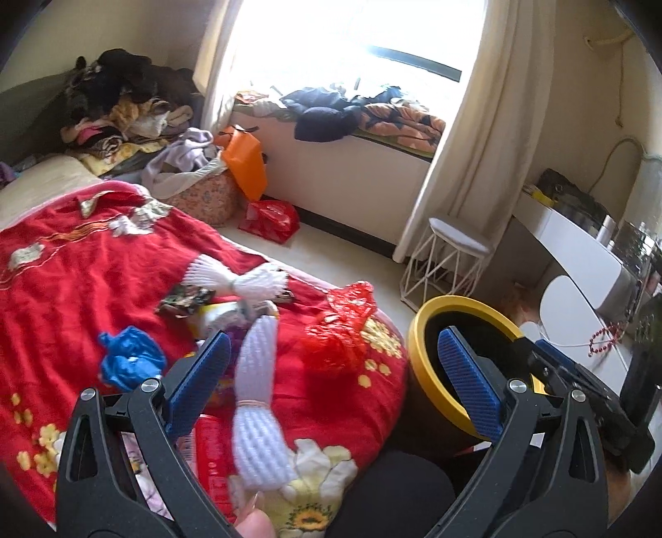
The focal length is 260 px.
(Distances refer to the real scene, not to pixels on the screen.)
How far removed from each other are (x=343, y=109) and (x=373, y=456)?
1.46 meters

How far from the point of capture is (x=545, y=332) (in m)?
0.55

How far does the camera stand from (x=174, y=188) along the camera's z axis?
3.640 ft

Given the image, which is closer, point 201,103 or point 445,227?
point 445,227

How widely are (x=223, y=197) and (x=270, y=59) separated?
4.241ft

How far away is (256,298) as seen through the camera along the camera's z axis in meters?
0.26

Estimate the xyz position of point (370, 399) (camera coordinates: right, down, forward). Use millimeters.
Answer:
(43, 145, 243)

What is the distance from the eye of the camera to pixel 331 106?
1.27m

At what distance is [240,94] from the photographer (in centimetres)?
145.6

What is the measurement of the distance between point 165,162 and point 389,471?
1516 mm

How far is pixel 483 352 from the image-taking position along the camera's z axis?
15.99 inches

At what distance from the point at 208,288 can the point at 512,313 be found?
1201 mm

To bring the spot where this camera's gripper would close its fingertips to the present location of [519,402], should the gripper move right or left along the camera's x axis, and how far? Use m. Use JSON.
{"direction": "right", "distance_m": 0.059}

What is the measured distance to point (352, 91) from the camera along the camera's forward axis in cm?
133.0

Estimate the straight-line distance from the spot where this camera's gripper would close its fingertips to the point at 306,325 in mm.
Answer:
175

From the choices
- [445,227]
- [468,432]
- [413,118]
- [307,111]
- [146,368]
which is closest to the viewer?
[146,368]

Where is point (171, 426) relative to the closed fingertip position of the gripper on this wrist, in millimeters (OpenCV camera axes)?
(-48, 15, -76)

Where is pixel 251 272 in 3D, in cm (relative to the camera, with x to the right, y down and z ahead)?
(-8.2, 0.9, 25.5)

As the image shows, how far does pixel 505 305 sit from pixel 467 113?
0.94m

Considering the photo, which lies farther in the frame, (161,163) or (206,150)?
(206,150)

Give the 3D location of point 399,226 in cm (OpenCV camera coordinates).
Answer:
(40.5, -22.0, 145.8)

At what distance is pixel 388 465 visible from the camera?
0.20 meters

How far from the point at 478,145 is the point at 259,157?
120.6 centimetres

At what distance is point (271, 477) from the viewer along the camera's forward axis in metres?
0.12

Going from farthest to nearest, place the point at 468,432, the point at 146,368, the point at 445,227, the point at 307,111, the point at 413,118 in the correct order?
the point at 307,111 > the point at 413,118 > the point at 445,227 > the point at 468,432 > the point at 146,368

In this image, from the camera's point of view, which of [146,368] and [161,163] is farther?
[161,163]

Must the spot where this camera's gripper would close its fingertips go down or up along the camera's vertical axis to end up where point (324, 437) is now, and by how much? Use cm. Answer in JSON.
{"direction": "down", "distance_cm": 12.2}
